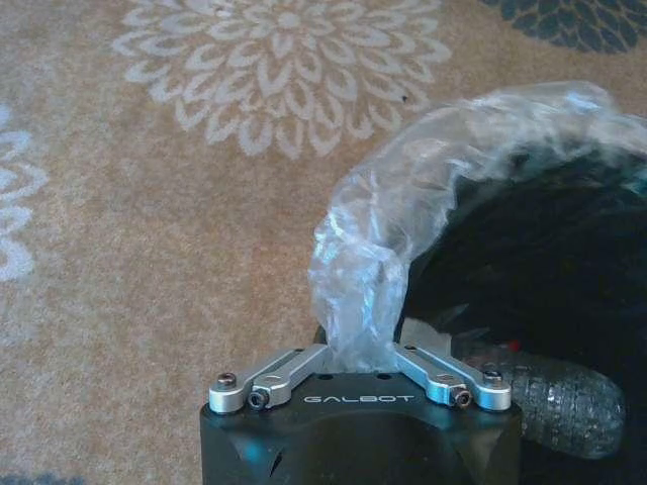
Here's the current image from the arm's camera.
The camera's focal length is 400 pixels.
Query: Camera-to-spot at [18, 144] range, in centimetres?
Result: about 44.9 cm
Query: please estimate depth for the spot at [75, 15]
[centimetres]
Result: about 51.8 cm
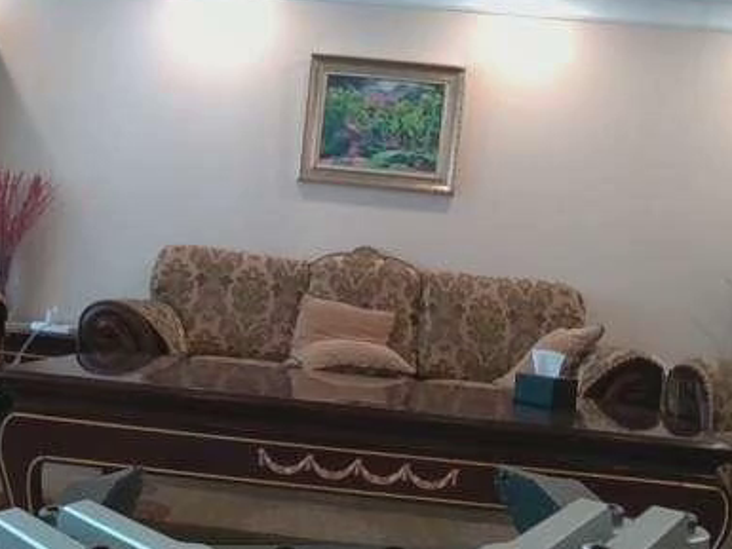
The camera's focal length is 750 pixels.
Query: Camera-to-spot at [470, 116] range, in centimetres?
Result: about 392.5 cm
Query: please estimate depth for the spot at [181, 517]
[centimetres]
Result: about 231.6 cm
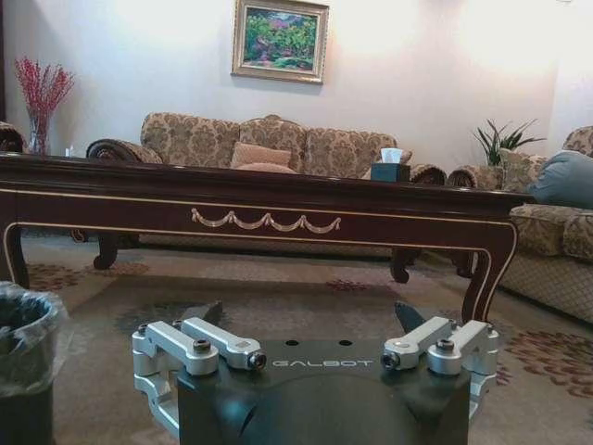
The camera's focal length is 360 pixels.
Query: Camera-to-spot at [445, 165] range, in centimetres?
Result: about 333.9 cm
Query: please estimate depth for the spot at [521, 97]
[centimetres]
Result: about 335.1 cm
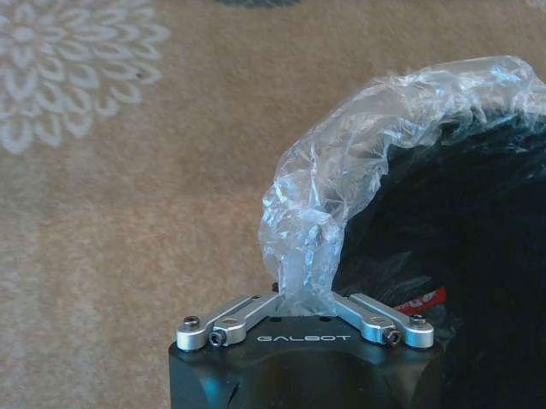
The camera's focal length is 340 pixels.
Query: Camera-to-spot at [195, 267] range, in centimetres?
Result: about 47.0 cm
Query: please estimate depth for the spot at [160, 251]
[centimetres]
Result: about 47.0 cm
